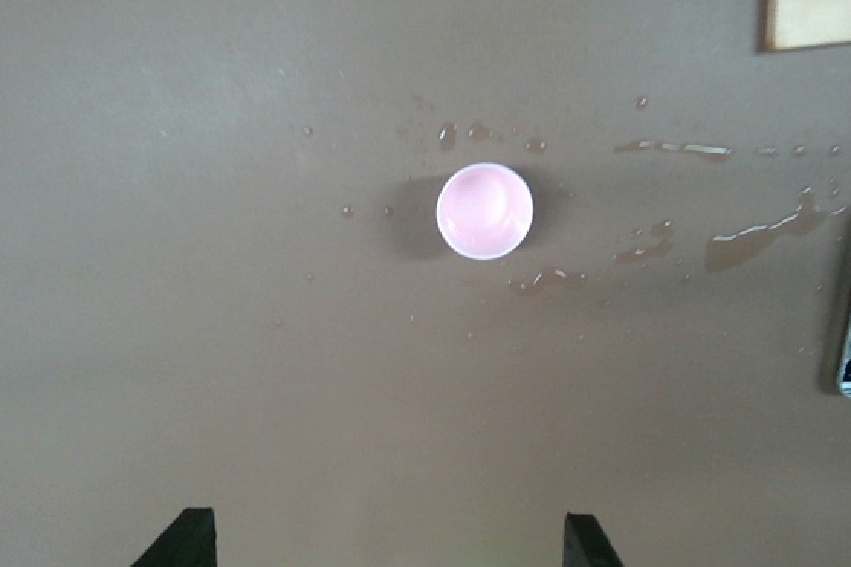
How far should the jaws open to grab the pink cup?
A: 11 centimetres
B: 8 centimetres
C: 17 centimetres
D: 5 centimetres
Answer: B
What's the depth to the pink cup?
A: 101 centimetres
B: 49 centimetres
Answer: B
